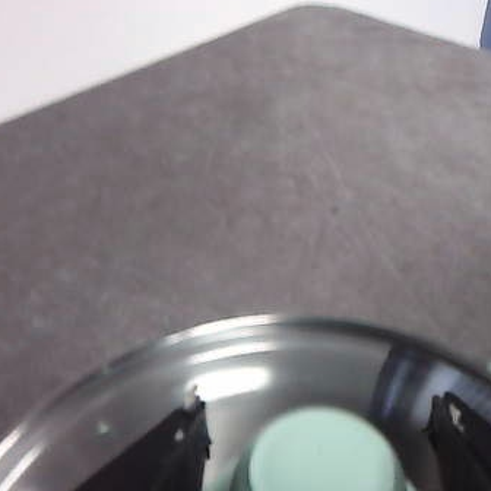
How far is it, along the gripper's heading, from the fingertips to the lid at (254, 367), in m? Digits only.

0.066

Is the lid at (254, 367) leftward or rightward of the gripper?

left

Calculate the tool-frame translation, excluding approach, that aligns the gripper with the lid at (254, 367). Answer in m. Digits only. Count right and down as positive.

[-0.021, 0.027]

